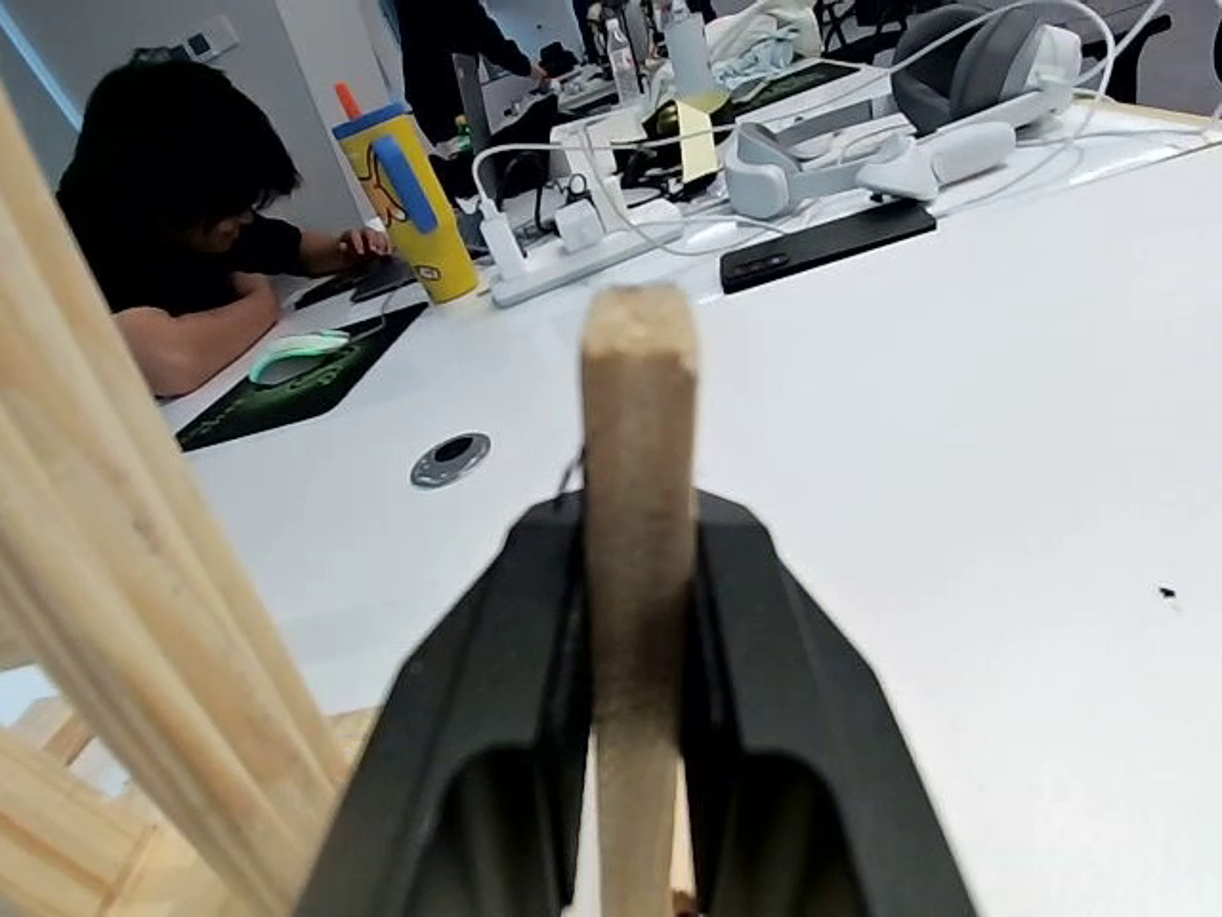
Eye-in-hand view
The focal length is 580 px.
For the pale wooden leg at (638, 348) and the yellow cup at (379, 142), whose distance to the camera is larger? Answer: the yellow cup
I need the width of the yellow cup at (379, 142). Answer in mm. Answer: 78 millimetres
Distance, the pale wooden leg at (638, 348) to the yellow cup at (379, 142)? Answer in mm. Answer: 711 millimetres
